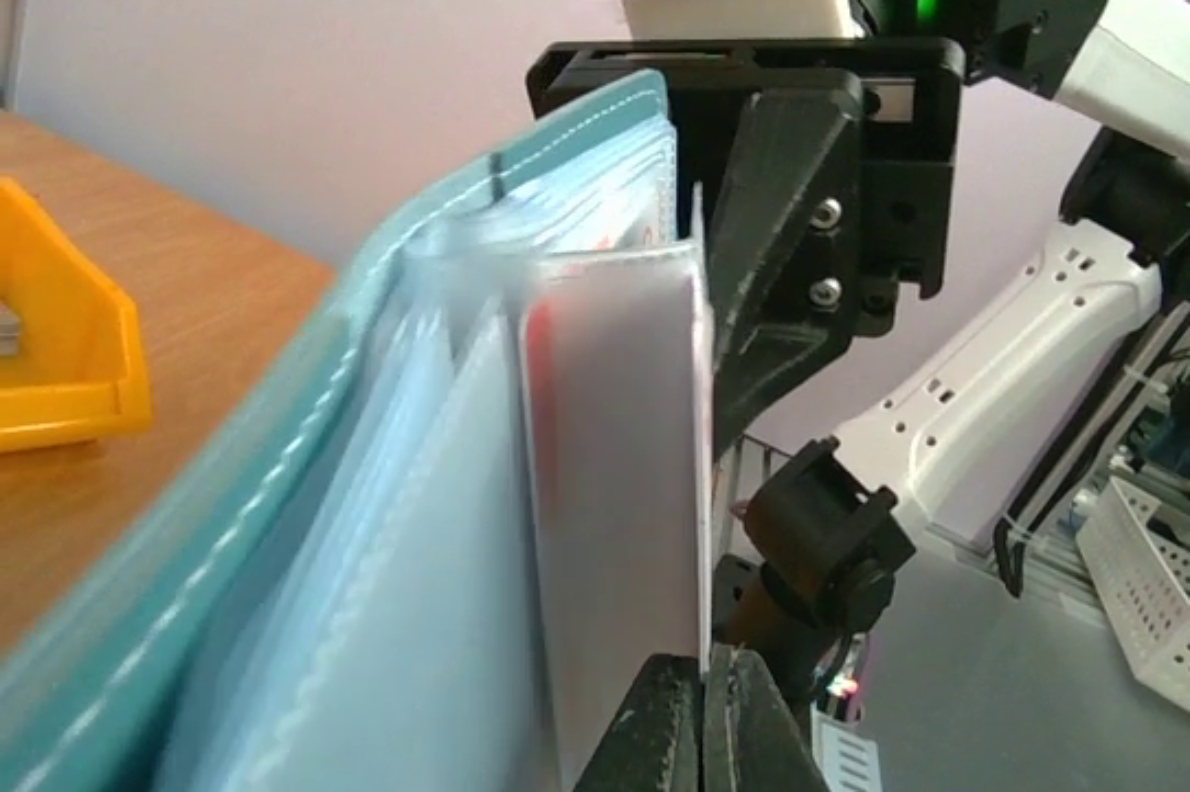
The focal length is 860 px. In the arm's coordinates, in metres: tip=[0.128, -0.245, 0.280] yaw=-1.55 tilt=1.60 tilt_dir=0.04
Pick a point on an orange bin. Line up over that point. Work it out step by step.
Orange bin: at (51, 400)
Spot straight below the gripper: (701, 699)
Offset right in the image ≈ -0.249 m
Offset up in the image ≈ 0.296 m
Image right, in the arm's axes = (cos(yaw), sin(yaw)) = (cos(-1.55), sin(-1.55)) = (0.021, -1.000)
Image up, in the arm's axes = (-sin(yaw), cos(yaw)) = (1.000, 0.021)
Move = offset right × image right + offset up × image up = -0.249 × (0.021, -1.000) + 0.296 × (1.000, 0.021) = (0.291, 0.255) m
New position = tip + move = (0.128, -0.245) + (0.291, 0.255) = (0.419, 0.010) m
Length of the move = √(0.291² + 0.255²) = 0.387 m
Lined up to begin with (within 0.02 m)? 0.387 ≥ 0.02, so no
